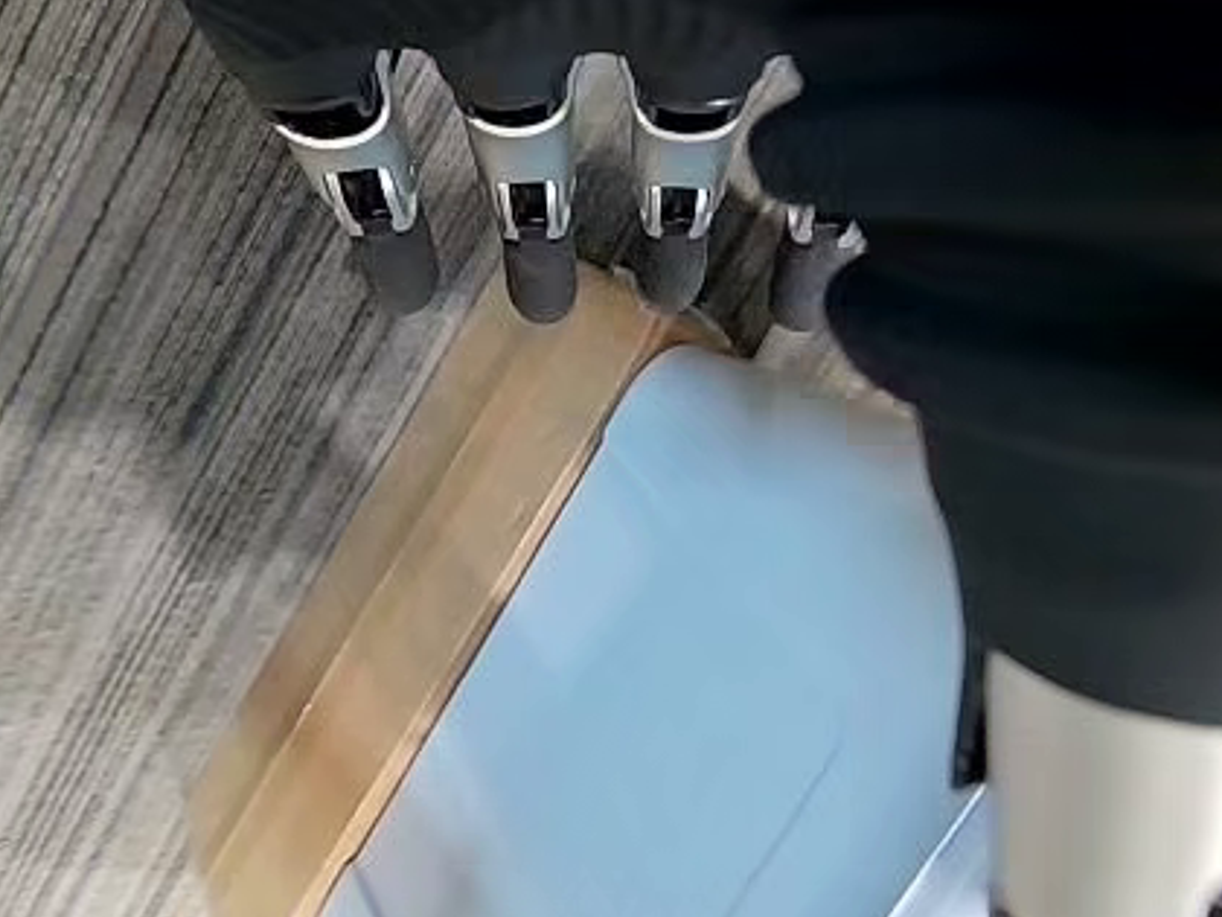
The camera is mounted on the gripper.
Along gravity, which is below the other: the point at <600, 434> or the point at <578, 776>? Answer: the point at <600, 434>
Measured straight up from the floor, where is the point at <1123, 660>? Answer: 596 millimeters
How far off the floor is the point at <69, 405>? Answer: 0 millimeters
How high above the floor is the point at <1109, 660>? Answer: 595 millimeters
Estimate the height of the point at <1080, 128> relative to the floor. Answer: 589 millimeters
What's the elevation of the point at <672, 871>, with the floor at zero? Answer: 421 millimeters
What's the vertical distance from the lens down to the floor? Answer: 621 millimeters
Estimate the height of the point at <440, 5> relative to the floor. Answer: 537 millimeters
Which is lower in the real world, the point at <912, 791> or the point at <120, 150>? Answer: the point at <120, 150>
